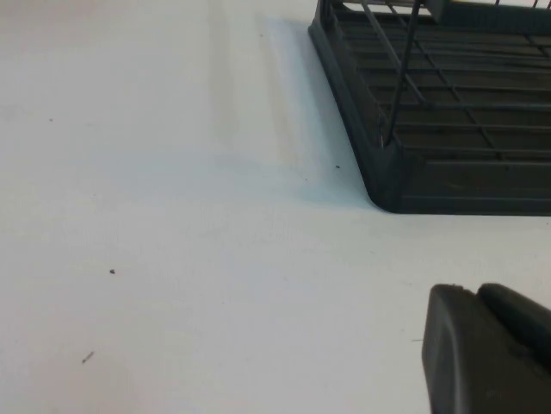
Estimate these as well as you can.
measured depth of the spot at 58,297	270 mm
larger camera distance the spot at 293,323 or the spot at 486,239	The spot at 486,239
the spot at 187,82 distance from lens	451 mm
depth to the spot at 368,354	253 mm
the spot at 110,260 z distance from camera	292 mm
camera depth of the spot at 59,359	243 mm
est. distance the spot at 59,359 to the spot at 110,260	64 mm
